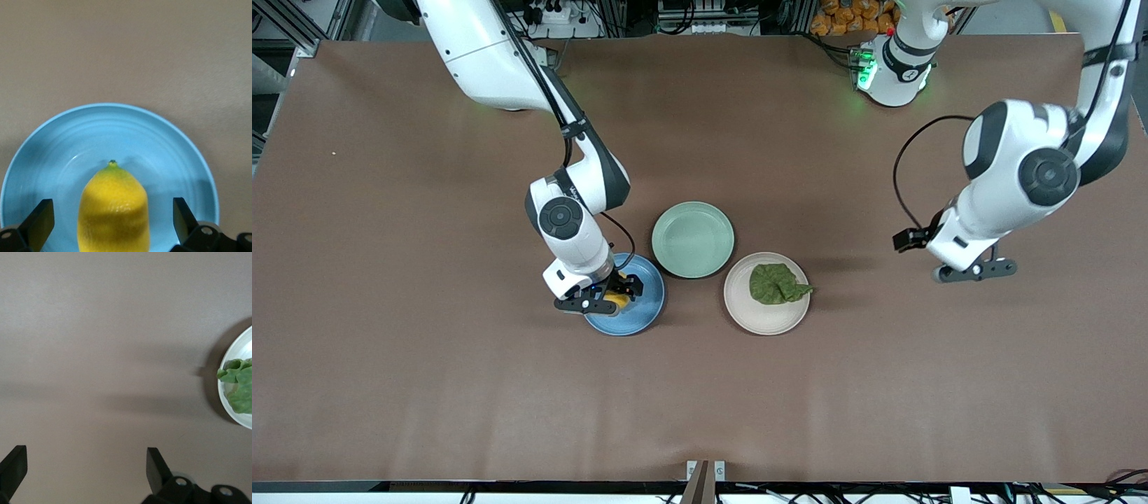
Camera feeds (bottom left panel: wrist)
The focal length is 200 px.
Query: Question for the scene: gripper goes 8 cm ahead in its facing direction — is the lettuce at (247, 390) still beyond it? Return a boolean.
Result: True
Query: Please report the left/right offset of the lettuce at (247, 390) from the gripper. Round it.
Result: I'd say 26 cm right.
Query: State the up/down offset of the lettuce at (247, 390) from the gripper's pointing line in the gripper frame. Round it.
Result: The lettuce at (247, 390) is 3 cm up.
